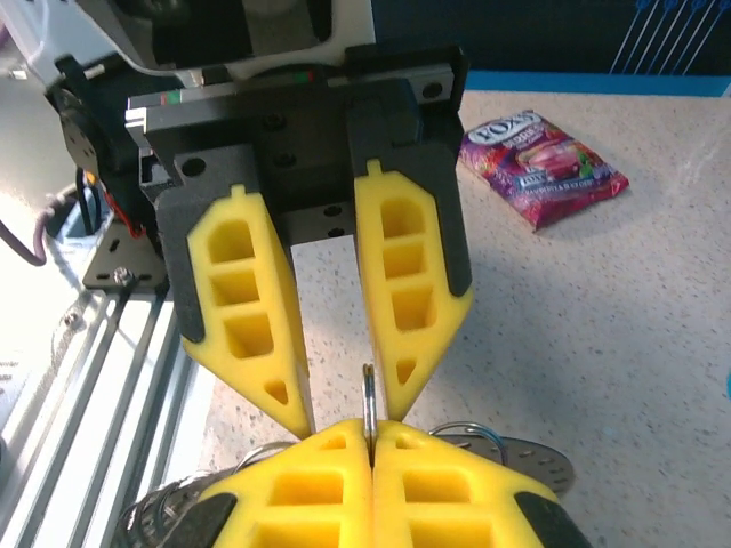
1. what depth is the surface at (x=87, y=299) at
~0.365 m.
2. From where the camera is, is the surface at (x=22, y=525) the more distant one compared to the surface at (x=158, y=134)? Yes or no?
Yes.
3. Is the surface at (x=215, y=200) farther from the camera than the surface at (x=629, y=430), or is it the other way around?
The surface at (x=629, y=430).
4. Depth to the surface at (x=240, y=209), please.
~0.111 m.
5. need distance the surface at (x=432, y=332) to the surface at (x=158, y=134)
~0.088 m.
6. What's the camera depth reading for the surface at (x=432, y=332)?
~0.109 m.
